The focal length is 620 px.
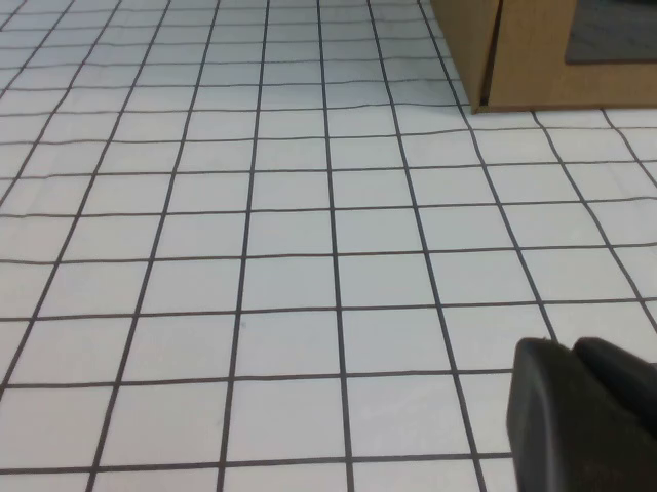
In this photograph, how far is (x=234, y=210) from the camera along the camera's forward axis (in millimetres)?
360

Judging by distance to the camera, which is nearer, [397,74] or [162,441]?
[162,441]

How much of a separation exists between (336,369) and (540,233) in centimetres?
14.2

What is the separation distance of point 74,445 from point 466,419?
0.511 ft

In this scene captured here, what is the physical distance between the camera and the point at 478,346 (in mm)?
279

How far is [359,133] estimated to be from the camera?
1.381ft

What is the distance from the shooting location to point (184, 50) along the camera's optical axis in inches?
20.88

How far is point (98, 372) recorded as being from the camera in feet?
0.902

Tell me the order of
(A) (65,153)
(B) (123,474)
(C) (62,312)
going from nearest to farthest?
(B) (123,474), (C) (62,312), (A) (65,153)

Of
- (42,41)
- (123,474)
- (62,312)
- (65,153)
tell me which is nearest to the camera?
(123,474)

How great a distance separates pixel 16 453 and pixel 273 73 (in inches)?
13.46

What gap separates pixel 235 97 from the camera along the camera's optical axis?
1.527ft

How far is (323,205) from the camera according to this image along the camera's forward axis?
362 mm

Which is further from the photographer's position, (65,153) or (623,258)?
(65,153)

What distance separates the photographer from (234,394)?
264 millimetres

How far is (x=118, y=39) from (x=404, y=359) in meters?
0.425

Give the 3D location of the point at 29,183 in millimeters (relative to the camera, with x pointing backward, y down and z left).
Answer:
(-387, -42, 185)

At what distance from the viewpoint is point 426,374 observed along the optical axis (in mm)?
269

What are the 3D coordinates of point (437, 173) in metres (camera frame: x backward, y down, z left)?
(-0.383, -0.048, -0.066)

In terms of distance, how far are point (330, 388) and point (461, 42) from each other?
1.047ft

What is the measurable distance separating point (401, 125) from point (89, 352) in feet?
0.822

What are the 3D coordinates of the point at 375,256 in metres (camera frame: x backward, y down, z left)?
(-0.327, 0.002, -0.024)

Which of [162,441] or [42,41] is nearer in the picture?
[162,441]
